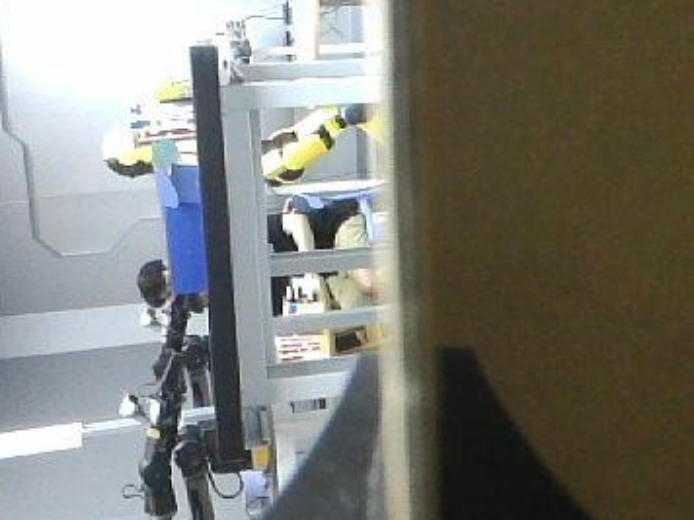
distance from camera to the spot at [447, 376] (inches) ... 4.2
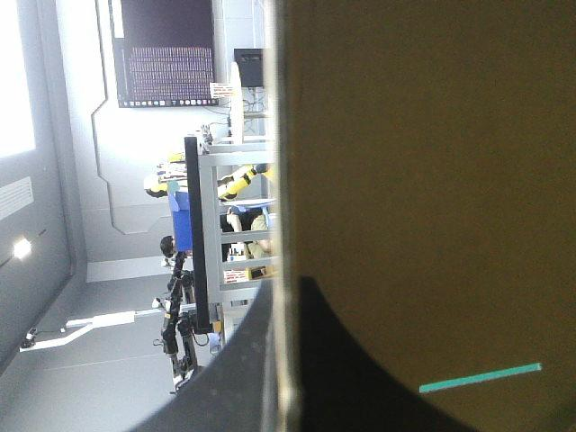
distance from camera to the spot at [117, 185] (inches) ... 161.5
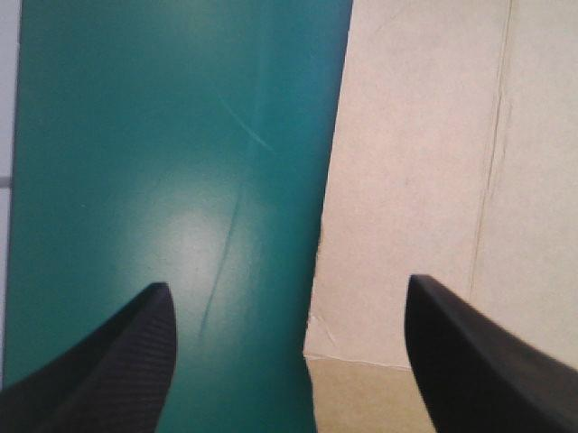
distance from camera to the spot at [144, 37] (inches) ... 13.1
